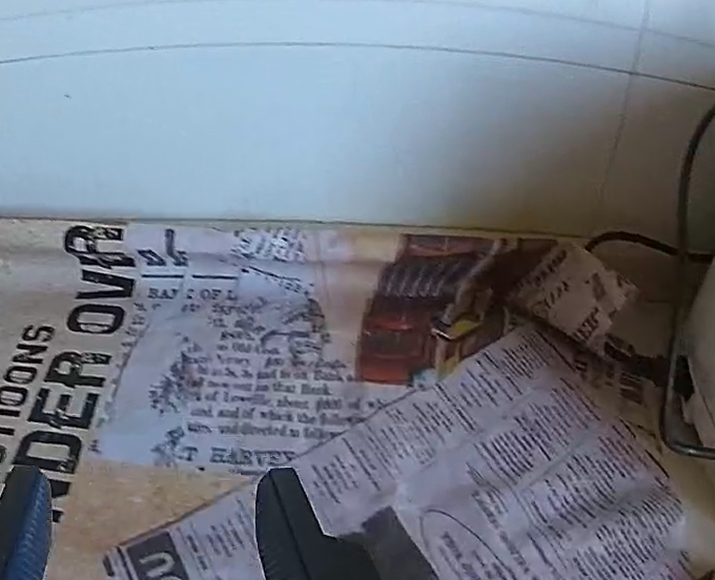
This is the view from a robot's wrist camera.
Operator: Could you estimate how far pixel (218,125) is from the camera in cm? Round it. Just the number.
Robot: 39
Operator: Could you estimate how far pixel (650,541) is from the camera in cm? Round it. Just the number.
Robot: 33
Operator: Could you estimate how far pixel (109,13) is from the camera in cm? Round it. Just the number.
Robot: 34
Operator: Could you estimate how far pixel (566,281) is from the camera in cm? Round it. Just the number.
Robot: 43
